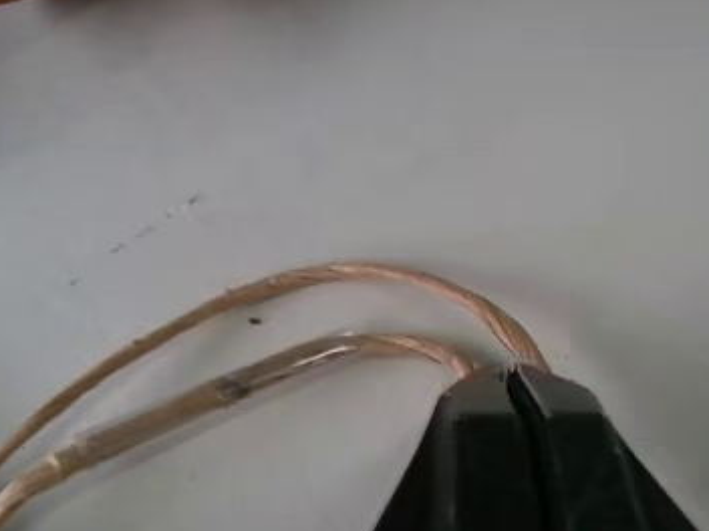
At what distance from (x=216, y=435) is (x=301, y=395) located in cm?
1.5

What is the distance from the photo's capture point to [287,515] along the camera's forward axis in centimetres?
12.0

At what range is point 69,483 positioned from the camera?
5.29 inches

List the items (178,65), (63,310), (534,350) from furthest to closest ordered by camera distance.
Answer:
(178,65)
(63,310)
(534,350)

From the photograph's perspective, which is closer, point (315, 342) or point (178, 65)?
point (315, 342)

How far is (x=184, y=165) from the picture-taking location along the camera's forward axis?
0.580 feet

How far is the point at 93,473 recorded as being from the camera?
0.134 meters

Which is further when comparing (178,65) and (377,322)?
(178,65)

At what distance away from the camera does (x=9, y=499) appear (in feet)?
0.441

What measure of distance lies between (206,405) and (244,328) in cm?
1.6

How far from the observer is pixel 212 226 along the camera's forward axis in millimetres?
163

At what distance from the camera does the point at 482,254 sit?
5.63 inches

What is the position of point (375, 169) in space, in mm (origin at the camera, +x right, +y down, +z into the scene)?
(4, -18, 162)

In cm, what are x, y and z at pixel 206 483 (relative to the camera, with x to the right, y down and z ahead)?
(-2.4, 3.5, 12.8)

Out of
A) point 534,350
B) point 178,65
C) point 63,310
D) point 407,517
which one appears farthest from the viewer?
point 178,65

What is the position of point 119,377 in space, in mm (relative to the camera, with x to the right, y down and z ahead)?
(-41, 20, 143)

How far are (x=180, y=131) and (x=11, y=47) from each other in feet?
0.210

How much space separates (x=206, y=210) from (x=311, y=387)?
51 mm

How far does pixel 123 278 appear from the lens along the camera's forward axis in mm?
159

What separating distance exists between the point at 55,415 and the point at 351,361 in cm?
5.3

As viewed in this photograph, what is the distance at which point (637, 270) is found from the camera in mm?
134

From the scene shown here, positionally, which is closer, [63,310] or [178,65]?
[63,310]

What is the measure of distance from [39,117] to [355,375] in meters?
0.113
